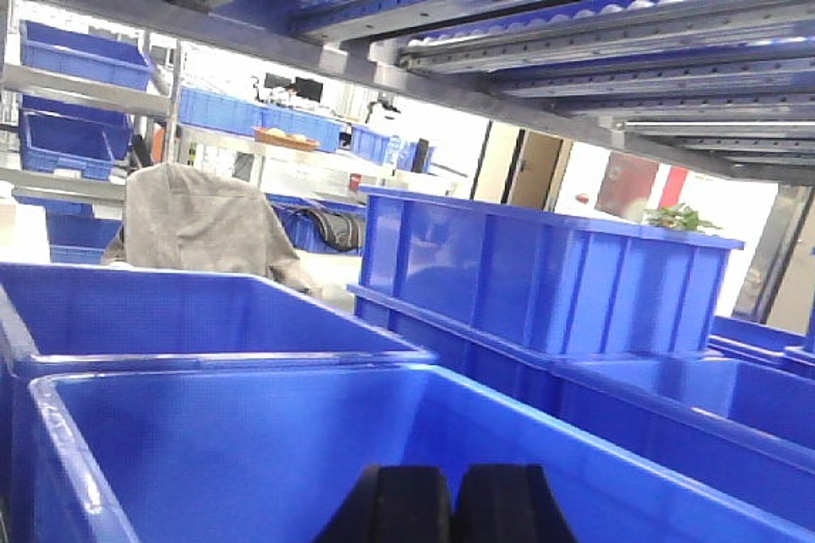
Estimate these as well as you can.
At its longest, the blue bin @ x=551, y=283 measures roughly 19.6 inches.
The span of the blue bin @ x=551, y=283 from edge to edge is 6.0 inches.
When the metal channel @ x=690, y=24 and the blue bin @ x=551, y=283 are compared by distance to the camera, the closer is the metal channel.
